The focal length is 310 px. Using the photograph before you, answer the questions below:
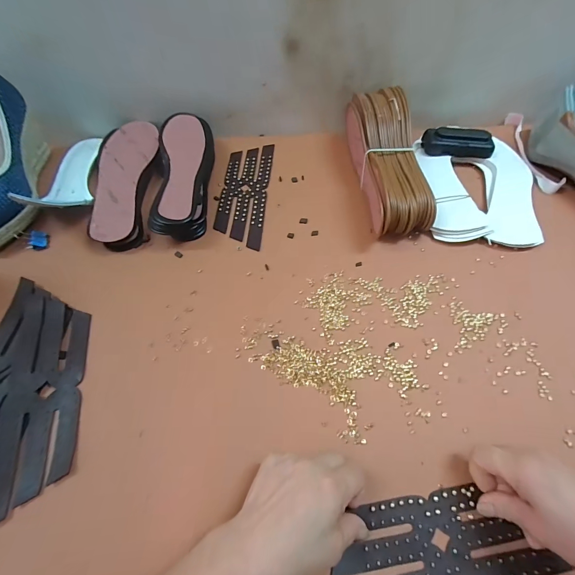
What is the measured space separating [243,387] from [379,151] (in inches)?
14.31

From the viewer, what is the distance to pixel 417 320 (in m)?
0.374

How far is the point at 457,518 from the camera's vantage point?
27.4cm

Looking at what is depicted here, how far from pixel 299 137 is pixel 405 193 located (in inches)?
9.12

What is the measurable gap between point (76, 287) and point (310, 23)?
45.9cm

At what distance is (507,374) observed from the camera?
0.341 metres

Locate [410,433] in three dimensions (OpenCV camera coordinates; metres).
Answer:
(0.122, 0.145, 0.310)

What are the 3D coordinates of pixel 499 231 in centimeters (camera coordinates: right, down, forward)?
(28.7, -7.7, 42.4)

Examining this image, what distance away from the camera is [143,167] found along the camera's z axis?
0.456 meters

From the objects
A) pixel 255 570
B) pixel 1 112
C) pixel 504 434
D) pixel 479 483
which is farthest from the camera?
pixel 1 112

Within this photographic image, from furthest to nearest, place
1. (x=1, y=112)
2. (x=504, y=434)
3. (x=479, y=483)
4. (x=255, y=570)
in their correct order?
(x=1, y=112), (x=504, y=434), (x=479, y=483), (x=255, y=570)

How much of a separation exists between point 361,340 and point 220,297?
0.574 ft

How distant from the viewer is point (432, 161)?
491 millimetres

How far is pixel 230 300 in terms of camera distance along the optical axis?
0.378 meters

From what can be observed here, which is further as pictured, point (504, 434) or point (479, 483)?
point (504, 434)

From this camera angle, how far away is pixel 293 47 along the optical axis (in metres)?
0.442

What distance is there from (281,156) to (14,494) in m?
0.515

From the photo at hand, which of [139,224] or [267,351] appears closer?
[267,351]

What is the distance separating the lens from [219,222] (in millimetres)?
441

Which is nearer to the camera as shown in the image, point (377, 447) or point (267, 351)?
point (377, 447)

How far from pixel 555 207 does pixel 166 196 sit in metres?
0.566

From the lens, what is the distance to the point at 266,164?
1.645 feet

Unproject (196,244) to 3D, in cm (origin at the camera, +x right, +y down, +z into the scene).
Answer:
(-12.2, -5.8, 42.2)
